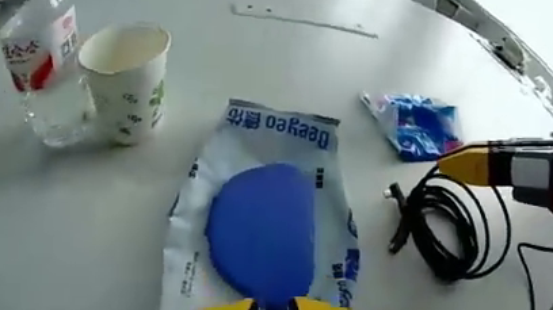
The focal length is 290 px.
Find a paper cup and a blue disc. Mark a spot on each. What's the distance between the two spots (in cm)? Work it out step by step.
Paper cup: at (122, 58), depth ≈ 19.1 cm
Blue disc: at (260, 214), depth ≈ 19.3 cm
Offset across the image ≈ 16.2 cm
Depth offset = 19.3 - 19.1 = 0.2 cm
Total distance = √(offset across the image² + depth offset²) = √(16.2² + 0.2²) = 16.2 cm
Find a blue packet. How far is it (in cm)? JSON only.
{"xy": [418, 123], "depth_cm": 31.7}
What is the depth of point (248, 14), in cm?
41.2
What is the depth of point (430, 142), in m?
0.308
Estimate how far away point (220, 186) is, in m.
0.202
